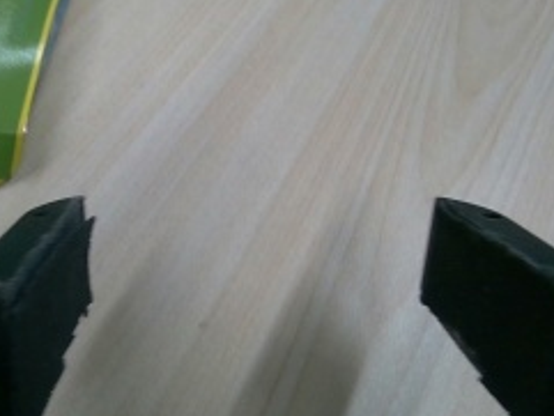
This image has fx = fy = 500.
[INFO] estimated depth of the spot at (451, 240) (m): 0.09
[INFO] the spot at (67, 336) camera depth (m): 0.08
[INFO] estimated 3D distance, the spot at (67, 336) to the spot at (198, 162) (m): 0.07
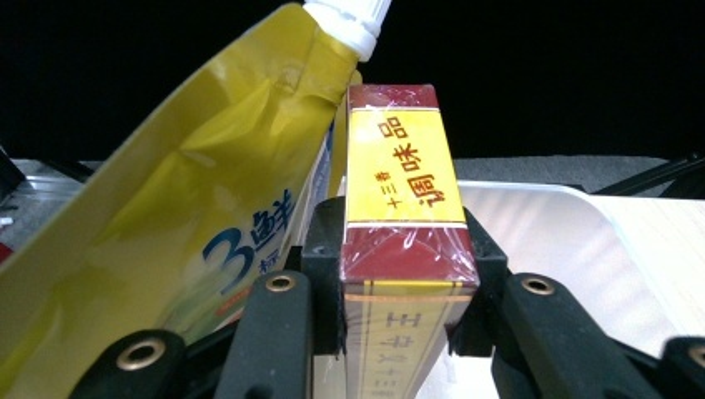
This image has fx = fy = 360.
[INFO] estimated depth of the spot at (55, 27) (m): 0.72
[INFO] the spot at (55, 170) camera depth (m): 1.08
[INFO] estimated 3D distance, the spot at (394, 369) to the spot at (55, 170) (m): 1.34
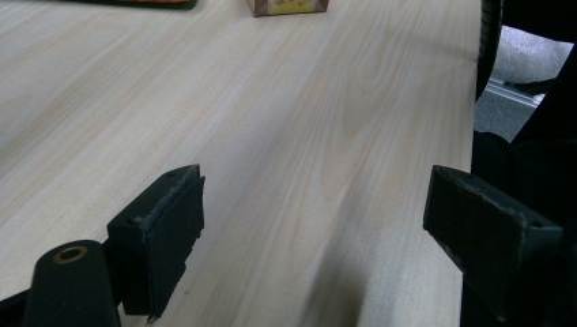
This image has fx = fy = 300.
[INFO] estimated depth of the spot at (161, 225) (m): 0.07
[INFO] the spot at (304, 187) camera depth (m): 0.15
[INFO] estimated 3D distance, the spot at (414, 282) to the spot at (304, 187) (m): 0.06
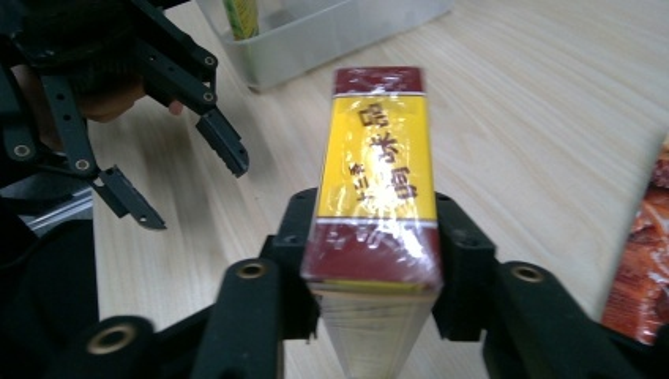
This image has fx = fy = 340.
[INFO] estimated depth of the spot at (417, 98) (m): 0.09
[INFO] the spot at (559, 212) camera depth (m): 0.19
[INFO] estimated 3D distance, the spot at (559, 212) to the spot at (417, 98) (m): 0.15
